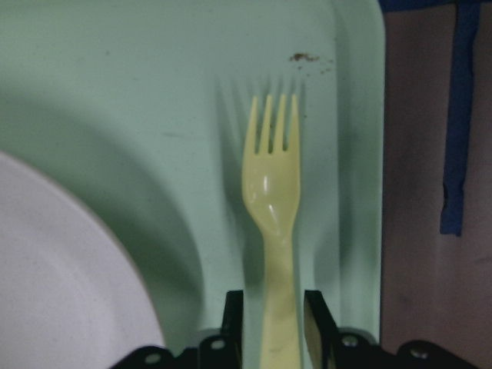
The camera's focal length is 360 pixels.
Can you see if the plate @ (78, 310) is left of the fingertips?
Yes
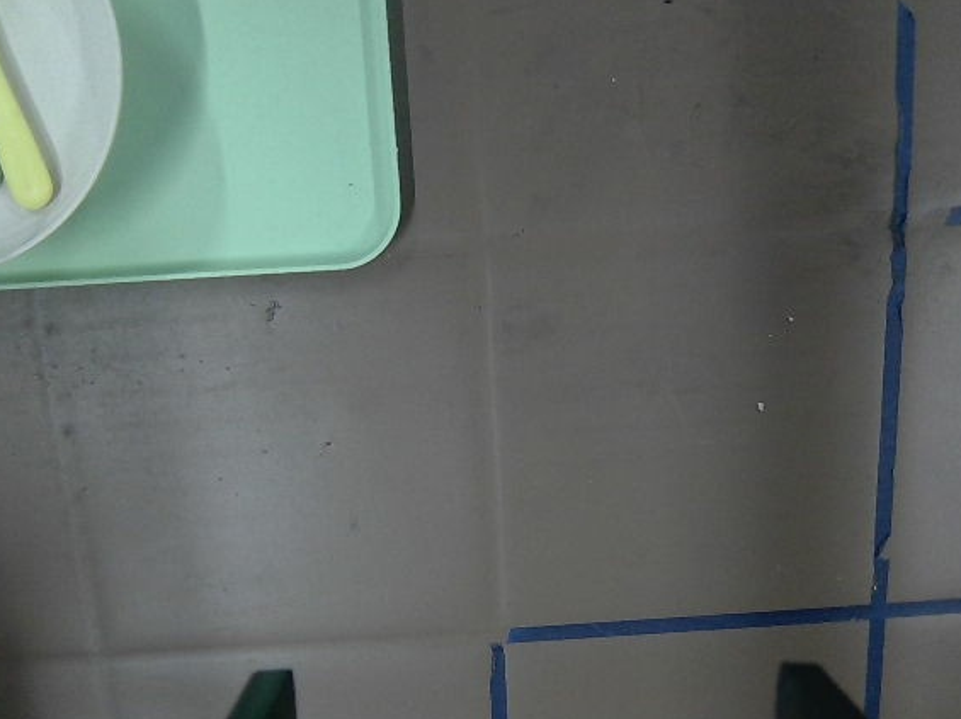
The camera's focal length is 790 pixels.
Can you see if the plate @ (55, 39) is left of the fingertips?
Yes
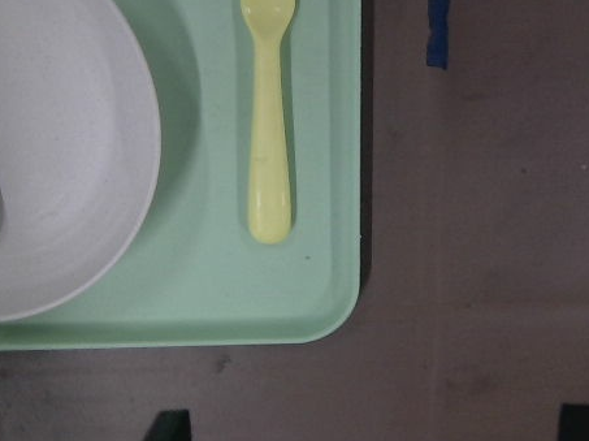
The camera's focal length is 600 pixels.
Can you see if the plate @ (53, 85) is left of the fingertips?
Yes
